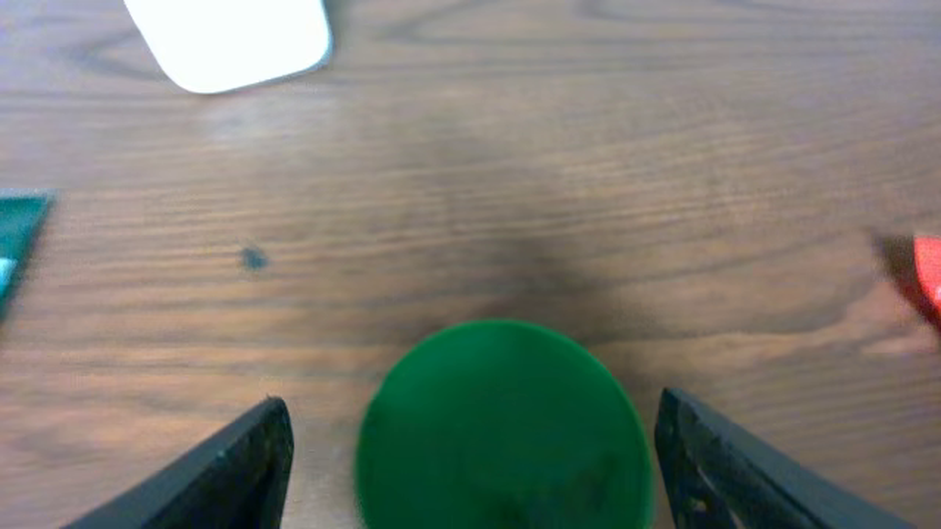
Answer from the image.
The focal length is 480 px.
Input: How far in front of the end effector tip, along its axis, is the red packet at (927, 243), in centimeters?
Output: 13.7
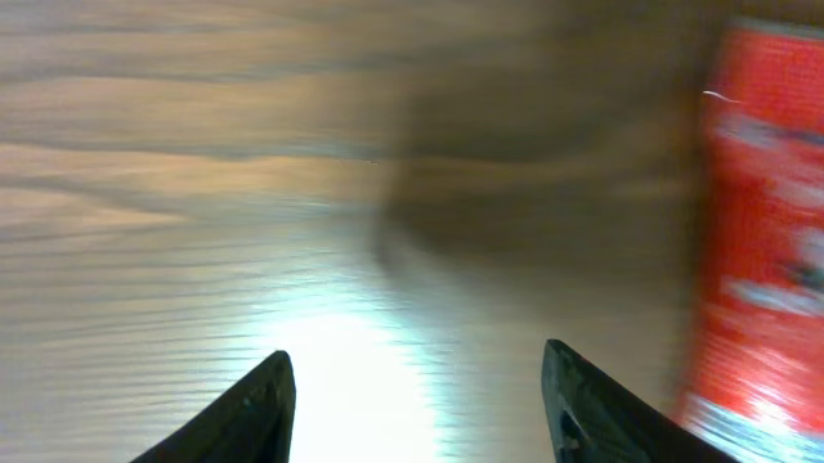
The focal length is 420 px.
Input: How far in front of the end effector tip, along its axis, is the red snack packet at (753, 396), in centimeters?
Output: 3.2
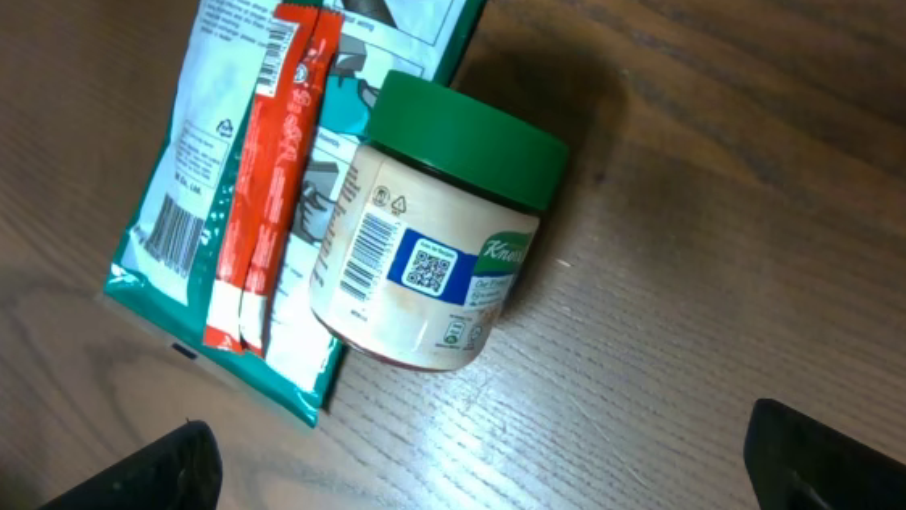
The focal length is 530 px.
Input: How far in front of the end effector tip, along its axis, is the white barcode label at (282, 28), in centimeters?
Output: 16.7
